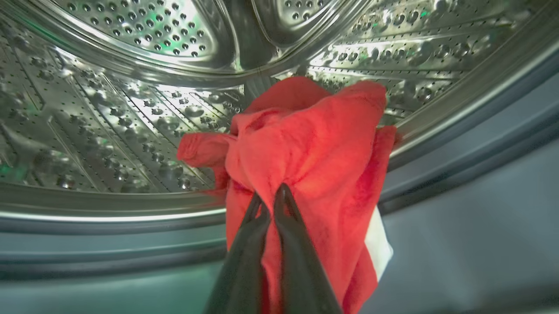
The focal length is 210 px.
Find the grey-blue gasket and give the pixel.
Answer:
[458, 152]

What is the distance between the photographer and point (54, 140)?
0.206 m

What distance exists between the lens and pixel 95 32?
0.267 m

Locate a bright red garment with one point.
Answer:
(306, 148)

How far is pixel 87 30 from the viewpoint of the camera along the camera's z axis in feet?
0.860
